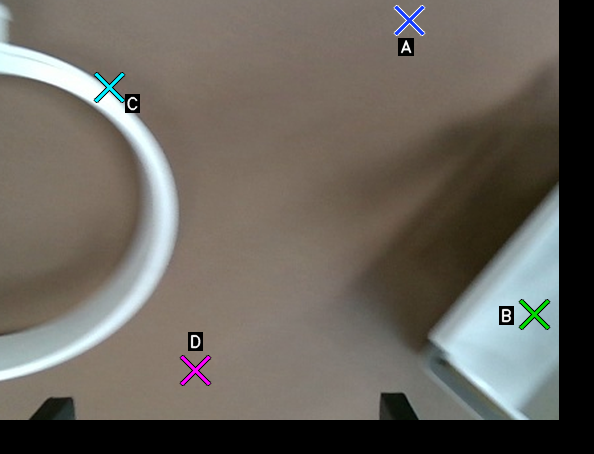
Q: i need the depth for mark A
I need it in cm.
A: 30.6
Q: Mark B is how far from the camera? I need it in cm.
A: 45.1
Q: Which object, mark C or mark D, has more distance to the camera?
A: mark D
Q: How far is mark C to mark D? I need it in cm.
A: 19.8
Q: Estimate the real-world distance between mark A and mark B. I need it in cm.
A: 28.8
